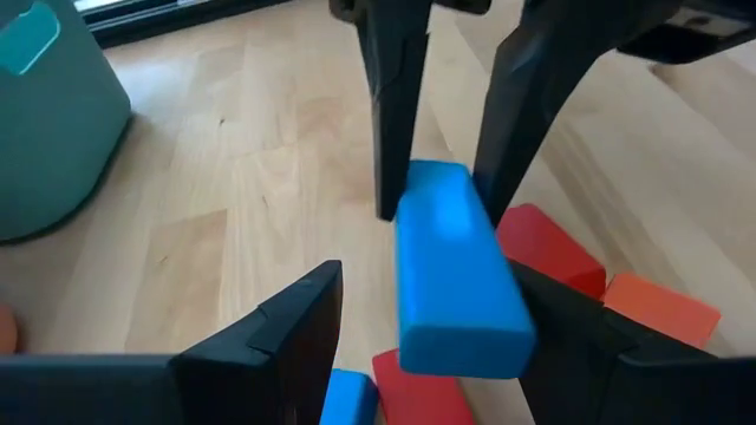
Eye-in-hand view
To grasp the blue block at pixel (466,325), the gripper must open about 2.4 cm.
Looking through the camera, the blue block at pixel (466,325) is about 6.8 cm away.
